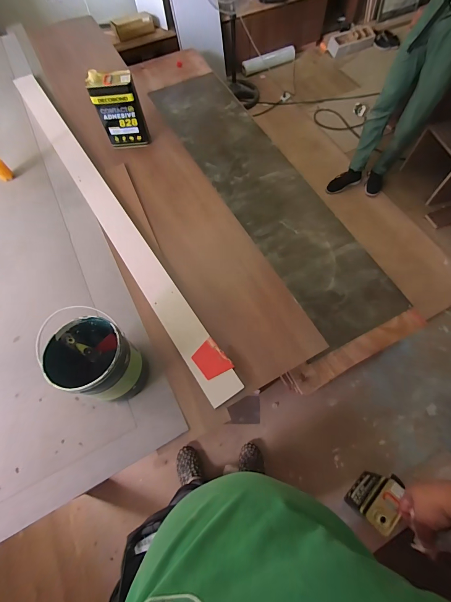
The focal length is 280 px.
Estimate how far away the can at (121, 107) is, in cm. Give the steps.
Edge pixels: (105, 72), (128, 146)
Physical span ≈ 31.7 cm
Span in the image = √((128 - 105)² + (146 - 72)²) = 77 px
Depth = focal length · physical span / span in the image = 280 · 31.7 / 77 = 115.3 cm
